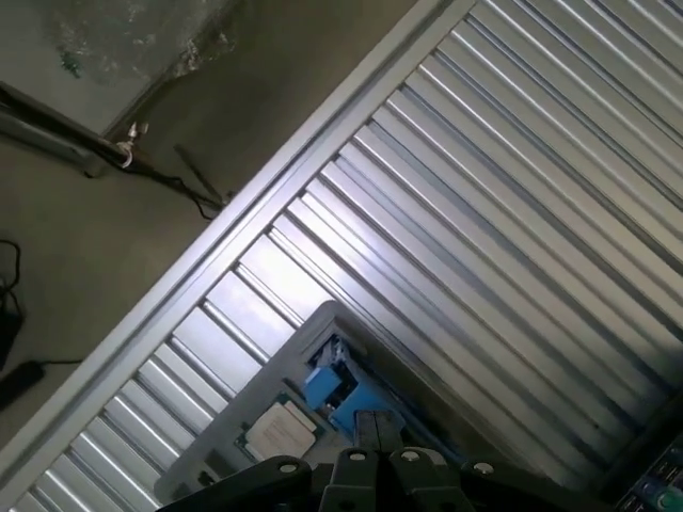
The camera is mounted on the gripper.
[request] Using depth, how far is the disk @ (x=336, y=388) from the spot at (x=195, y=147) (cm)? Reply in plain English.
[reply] Roughly 115.5 centimeters.
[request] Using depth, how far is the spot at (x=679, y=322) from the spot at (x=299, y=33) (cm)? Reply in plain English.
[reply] Roughly 118.8 centimeters.
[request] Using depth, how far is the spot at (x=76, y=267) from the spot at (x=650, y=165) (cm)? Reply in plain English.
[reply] Roughly 131.5 centimeters.
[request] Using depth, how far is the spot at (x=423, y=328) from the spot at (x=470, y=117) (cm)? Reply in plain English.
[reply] Roughly 17.5 centimeters.
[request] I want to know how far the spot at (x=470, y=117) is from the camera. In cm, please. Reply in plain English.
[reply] The camera is 34.1 centimeters from the spot at (x=470, y=117).
